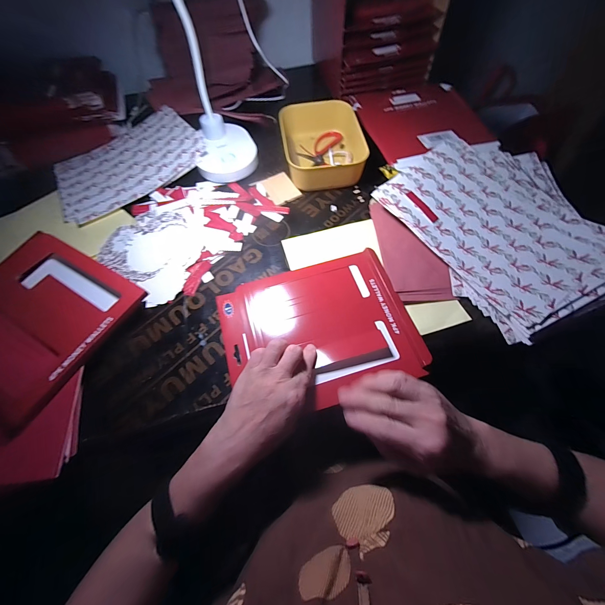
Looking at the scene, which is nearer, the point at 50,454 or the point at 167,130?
the point at 50,454

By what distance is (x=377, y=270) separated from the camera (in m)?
0.43

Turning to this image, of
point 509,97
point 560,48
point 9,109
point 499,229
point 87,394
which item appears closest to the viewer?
point 87,394

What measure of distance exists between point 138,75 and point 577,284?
1.00 m

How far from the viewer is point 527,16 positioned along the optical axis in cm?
82.1

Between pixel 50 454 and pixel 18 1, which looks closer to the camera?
pixel 50 454

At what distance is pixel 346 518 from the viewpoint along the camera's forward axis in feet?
0.91

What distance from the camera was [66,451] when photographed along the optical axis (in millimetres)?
311

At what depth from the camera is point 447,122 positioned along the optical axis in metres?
0.56

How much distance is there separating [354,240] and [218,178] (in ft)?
0.93

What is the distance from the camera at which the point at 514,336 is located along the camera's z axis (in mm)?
369

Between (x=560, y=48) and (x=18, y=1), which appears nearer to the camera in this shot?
(x=18, y=1)

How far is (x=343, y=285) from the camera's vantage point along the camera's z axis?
42.8 cm

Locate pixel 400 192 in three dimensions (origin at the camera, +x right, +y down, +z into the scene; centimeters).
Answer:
(14.9, -16.7, 43.1)

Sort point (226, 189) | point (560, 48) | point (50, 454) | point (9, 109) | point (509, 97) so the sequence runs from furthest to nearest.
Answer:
point (509, 97)
point (560, 48)
point (9, 109)
point (226, 189)
point (50, 454)

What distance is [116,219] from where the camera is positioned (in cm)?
50.5

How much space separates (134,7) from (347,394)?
0.92 m

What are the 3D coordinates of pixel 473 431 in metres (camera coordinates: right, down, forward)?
(0.174, 0.131, 0.289)

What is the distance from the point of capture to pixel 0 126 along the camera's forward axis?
2.127 feet

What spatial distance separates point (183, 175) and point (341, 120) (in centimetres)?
32.5

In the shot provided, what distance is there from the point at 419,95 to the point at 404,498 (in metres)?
0.72

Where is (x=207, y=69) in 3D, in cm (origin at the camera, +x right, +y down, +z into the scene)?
(-20.2, -49.2, 60.3)

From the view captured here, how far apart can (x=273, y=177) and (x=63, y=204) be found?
38.8 centimetres
